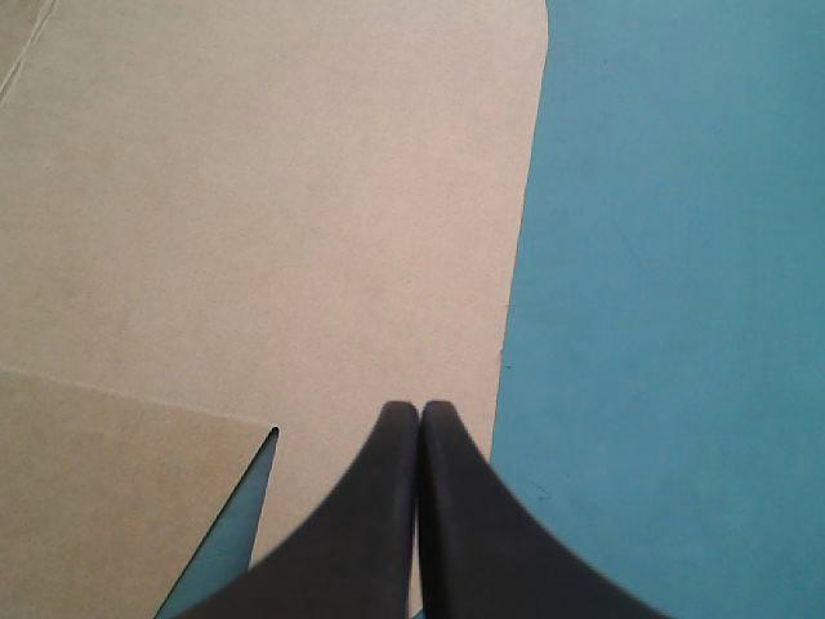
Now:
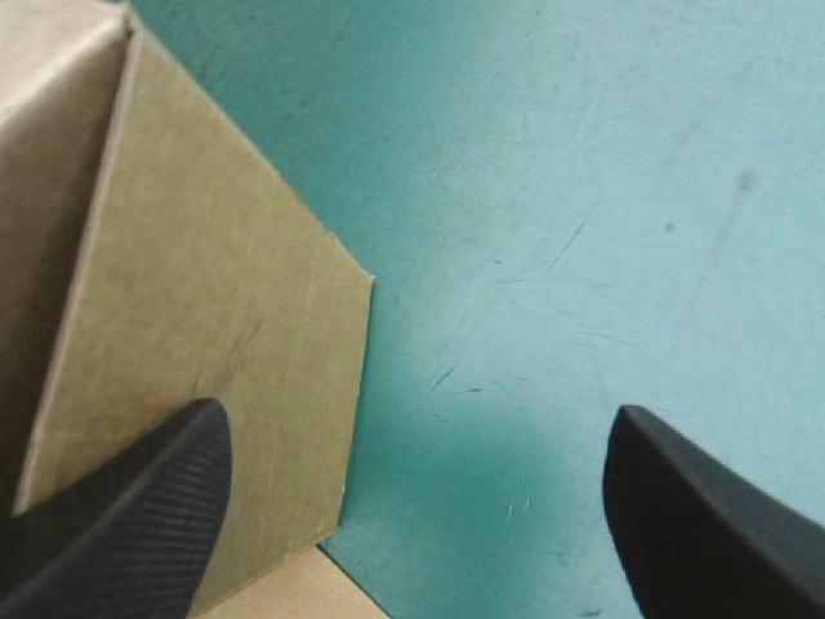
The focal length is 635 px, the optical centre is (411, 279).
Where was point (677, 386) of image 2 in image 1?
[386, 142]
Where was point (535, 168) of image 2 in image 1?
[261, 21]
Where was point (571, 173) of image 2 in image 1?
[288, 22]
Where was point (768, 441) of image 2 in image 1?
[449, 165]
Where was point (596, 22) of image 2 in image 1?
out of view
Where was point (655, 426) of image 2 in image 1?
on the gripper
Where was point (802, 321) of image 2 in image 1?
[455, 94]
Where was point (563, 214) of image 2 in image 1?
[288, 48]
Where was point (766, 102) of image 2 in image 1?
out of view
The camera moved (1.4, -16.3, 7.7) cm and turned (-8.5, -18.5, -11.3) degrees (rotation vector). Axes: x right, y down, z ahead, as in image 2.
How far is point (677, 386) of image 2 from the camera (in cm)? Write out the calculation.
Same point in image 1: (386, 142)
Lens distortion: small
Without the rotation = (386, 142) rotated by (8.5, 18.5, 11.3) degrees = (640, 49)
Disparity in y = 49 - 386 = -337 px
Pixels from centre = 49 - 279 = -230 px
Depth = (focal length * move down - pixels from centre * move ahead) / disparity = (635 * (-16.3) - (-230) * 7.7) / (-337) = (-10350.5 - (-1771)) / (-337) = -8579.5 / (-337) = 25.5 cm
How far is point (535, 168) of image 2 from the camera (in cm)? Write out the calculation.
Same point in image 1: (261, 21)
Lens distortion: small
Without the rotation = (261, 21) rotated by (8.5, 18.5, 11.3) degrees = (531, -99)
Disparity in y = -99 - 168 = -267 px
Pixels from centre = -99 - 279 = -378 px
Depth = (focal length * move down - pixels from centre * move ahead) / disparity = (635 * (-16.3) - (-378) * 7.7) / (-267) = (-10350.5 - (-2910.6)) / (-267) = -7439.9 / (-267) = 27.9 cm
